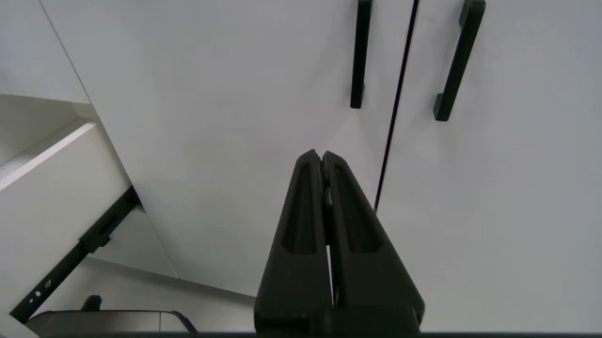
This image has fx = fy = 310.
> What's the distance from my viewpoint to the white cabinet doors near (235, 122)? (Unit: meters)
That's 0.355 m.
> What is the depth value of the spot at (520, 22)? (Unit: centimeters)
Around 20.9 cm.
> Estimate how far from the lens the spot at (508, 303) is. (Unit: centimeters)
The depth is 40.6 cm.
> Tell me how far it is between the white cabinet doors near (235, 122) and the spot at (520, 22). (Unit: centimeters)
Around 27.3 cm, point to point.
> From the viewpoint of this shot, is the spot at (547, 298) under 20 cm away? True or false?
false
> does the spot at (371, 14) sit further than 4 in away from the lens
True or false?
true
